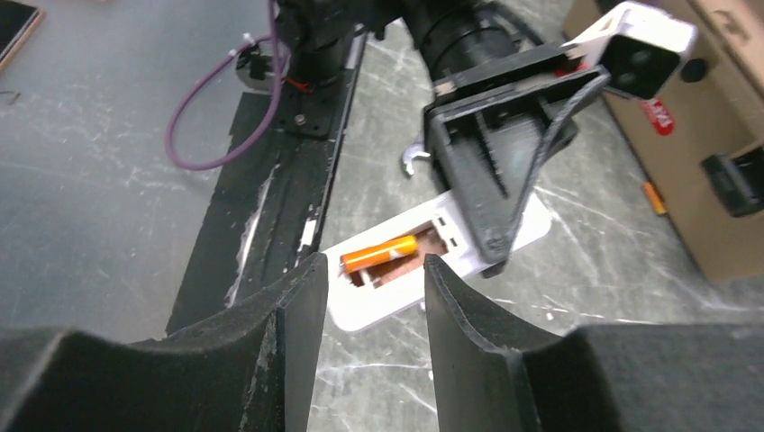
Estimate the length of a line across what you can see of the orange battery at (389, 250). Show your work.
True size ≈ 4.2 cm
Opposite edges: (341, 265), (416, 242)
Size in the image = √((416 − 341)² + (265 − 242)²) = 78 px
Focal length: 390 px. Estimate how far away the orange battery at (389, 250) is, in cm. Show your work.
Depth = focal length × true size ÷ size in the image = 390 × 4.2 ÷ 78 = 21.0 cm
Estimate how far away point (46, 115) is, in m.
0.45
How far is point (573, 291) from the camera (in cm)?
43.0
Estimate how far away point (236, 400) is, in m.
0.06
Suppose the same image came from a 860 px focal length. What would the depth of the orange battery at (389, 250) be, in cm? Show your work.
Depth = focal length × true size ÷ size in the image = 860 × 4.2 ÷ 78 = 46.3 cm
